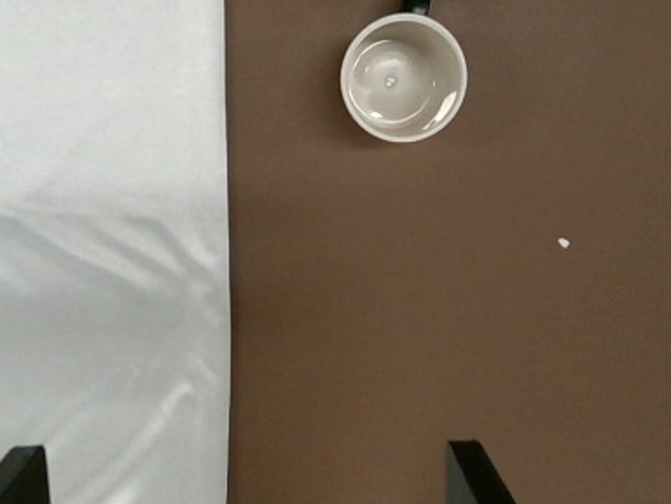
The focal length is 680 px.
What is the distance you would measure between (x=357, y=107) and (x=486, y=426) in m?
0.325

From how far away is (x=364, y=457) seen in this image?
2.185 feet

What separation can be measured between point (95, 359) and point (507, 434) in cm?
39.7

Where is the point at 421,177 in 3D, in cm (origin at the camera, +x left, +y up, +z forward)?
(-7.7, 6.7, 60.8)

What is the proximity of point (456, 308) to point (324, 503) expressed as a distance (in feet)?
0.760

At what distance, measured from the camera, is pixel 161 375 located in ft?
2.095

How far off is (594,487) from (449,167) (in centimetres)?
34.3

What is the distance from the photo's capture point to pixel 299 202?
0.609 meters

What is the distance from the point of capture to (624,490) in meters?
0.680

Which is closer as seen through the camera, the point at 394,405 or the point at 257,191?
the point at 257,191

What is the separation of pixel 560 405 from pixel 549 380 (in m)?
0.027

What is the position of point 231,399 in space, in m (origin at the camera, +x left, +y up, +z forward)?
(0.100, -0.140, 0.648)

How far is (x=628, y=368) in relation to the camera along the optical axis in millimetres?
652

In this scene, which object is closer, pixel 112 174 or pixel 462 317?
pixel 112 174

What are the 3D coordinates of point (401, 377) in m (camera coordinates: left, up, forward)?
(-0.061, -0.117, 0.649)

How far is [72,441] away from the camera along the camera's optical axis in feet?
2.138

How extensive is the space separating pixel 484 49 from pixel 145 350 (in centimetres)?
41.1

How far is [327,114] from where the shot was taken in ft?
1.947

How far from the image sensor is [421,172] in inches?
23.91

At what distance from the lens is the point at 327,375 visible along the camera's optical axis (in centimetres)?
64.6

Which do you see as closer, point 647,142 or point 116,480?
point 647,142
